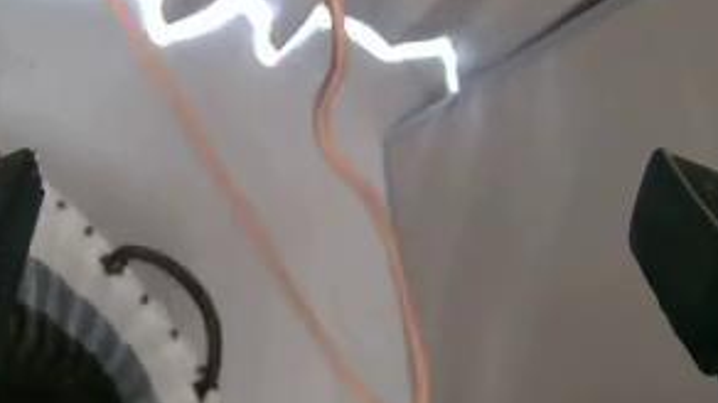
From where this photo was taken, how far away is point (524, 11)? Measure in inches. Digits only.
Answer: 52.1
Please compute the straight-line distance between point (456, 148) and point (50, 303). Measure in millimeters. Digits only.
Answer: 712
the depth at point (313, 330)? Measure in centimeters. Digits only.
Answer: 126.3
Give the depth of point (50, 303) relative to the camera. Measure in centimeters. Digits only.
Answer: 85.1
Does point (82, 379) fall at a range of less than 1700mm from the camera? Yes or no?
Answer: yes
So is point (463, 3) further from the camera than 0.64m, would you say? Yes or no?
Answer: yes
